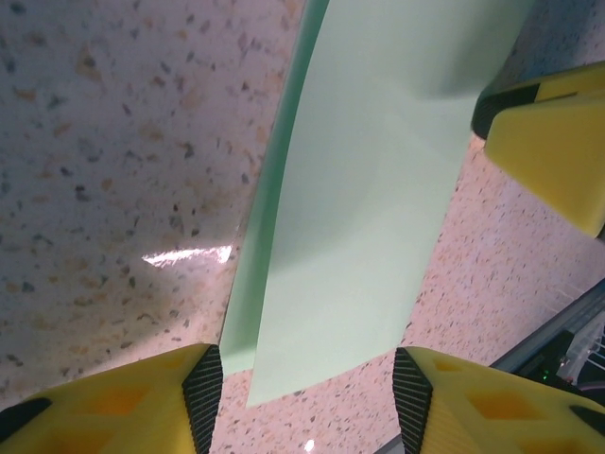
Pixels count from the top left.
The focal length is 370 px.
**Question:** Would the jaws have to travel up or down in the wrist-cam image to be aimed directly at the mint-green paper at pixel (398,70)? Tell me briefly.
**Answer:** Go up to aim at the mint-green paper at pixel (398,70).

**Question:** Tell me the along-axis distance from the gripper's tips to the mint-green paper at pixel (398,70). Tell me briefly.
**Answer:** Roughly 59 mm.

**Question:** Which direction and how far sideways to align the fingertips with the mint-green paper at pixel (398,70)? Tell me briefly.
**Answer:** 28 mm to the right, more or less.

